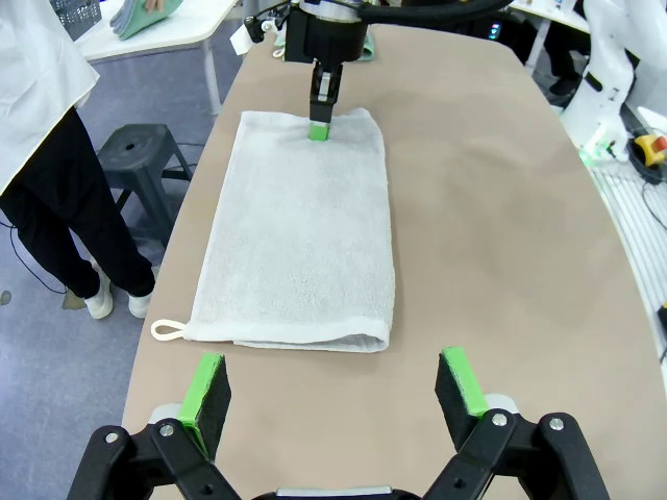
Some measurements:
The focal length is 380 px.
more remote of the spot at pixel x=29, y=368 and the spot at pixel x=310, y=207 ... the spot at pixel x=29, y=368
depth reading for the spot at pixel x=360, y=223 ... 16.7 inches
the spot at pixel x=263, y=51 to the spot at pixel x=360, y=223 straight line ... 18.8 inches
the spot at pixel x=405, y=155 depth from viewpoint ... 19.5 inches
the spot at pixel x=263, y=51 distance to camera ... 26.4 inches
the spot at pixel x=402, y=220 distance to camera ... 17.0 inches
Euclidean the spot at pixel x=310, y=207–the spot at pixel x=402, y=220 ... 4.3 inches
measured depth of the spot at pixel x=129, y=400 ... 11.8 inches
